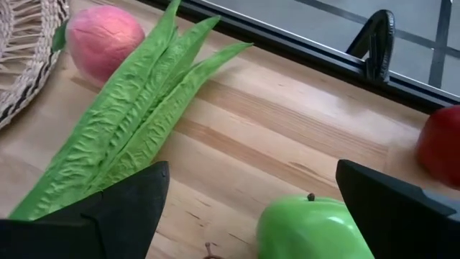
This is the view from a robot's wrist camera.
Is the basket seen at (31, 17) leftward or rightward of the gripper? In this image, the basket sits on the gripper's left.
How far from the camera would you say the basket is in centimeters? The photo places the basket at a depth of 27.9 cm.
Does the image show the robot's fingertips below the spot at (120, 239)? No.
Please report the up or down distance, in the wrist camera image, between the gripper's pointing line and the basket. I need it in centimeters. The up/down offset of the basket from the tool axis, in the gripper's own frame, is 8.4 cm up.
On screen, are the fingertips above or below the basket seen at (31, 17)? The fingertips appear below the basket seen at (31, 17) in the frame.
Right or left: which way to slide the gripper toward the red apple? The red apple is positioned to the gripper's right.
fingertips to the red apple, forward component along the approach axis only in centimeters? Ignoring sideways offset, the red apple is ahead of the fingertips along the gripper's pointing direction by 8.5 cm.
